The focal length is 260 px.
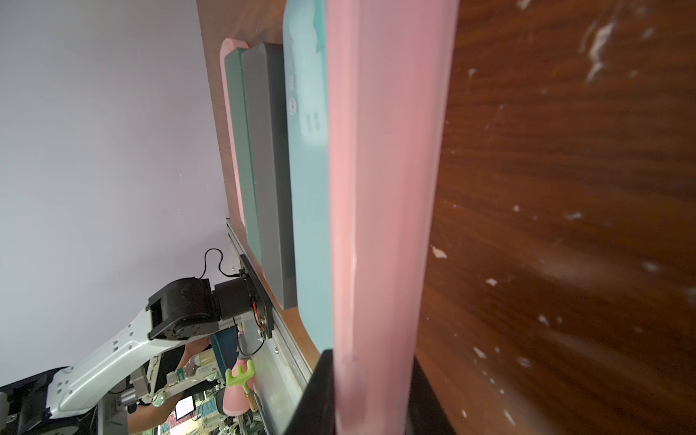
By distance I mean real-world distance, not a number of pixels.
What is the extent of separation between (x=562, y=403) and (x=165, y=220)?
0.785 metres

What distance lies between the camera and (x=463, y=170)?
88 mm

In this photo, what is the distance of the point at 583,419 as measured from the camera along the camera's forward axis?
6.9 cm

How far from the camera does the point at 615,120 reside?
0.180 ft

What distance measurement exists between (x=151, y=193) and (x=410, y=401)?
2.448 ft

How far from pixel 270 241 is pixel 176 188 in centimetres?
55.4

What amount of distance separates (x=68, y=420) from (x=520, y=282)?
67.5 cm

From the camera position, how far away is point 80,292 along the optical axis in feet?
2.016

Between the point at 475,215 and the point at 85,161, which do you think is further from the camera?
the point at 85,161

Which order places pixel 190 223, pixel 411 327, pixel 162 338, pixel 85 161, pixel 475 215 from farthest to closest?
pixel 190 223 > pixel 85 161 > pixel 162 338 > pixel 475 215 > pixel 411 327

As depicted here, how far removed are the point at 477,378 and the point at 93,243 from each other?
2.636 feet

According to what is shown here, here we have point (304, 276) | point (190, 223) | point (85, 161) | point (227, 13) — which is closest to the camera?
point (304, 276)

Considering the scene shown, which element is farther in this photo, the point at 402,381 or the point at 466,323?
the point at 466,323

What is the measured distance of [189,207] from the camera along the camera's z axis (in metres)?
0.678

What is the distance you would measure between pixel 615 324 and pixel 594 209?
27 millimetres

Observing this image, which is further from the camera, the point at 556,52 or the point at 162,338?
the point at 162,338

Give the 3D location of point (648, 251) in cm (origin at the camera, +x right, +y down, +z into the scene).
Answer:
(6.6, 0.7, 5.4)

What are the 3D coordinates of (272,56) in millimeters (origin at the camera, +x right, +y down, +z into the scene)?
(-49, -98, 168)

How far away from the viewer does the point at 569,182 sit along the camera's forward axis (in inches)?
2.51

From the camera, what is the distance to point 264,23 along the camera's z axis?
0.226 meters

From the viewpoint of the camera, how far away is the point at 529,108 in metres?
0.069

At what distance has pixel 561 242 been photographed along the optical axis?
0.220 ft

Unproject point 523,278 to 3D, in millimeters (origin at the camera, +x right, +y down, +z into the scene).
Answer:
(54, 18, 77)
